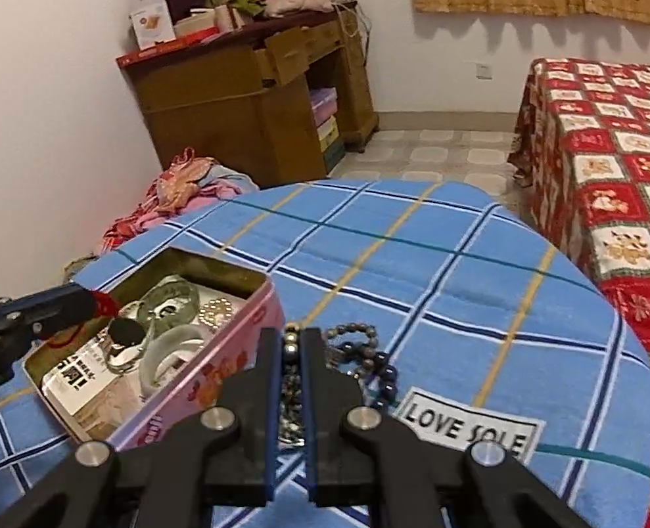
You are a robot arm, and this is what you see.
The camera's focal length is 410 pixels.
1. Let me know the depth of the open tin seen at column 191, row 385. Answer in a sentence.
Seen from the camera, the open tin seen at column 191, row 385 lies at a depth of 259 millimetres.
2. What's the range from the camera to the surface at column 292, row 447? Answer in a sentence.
The surface at column 292, row 447 lies at roughly 237 millimetres from the camera.
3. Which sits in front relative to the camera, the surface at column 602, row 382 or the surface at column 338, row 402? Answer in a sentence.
Measured from the camera, the closer of the surface at column 602, row 382 and the surface at column 338, row 402 is the surface at column 338, row 402.
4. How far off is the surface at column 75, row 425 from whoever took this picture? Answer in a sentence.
The surface at column 75, row 425 has a depth from the camera of 266 millimetres.
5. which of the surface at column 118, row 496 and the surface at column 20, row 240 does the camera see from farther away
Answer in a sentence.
In this photo, of the surface at column 118, row 496 and the surface at column 20, row 240, the more distant one is the surface at column 20, row 240.
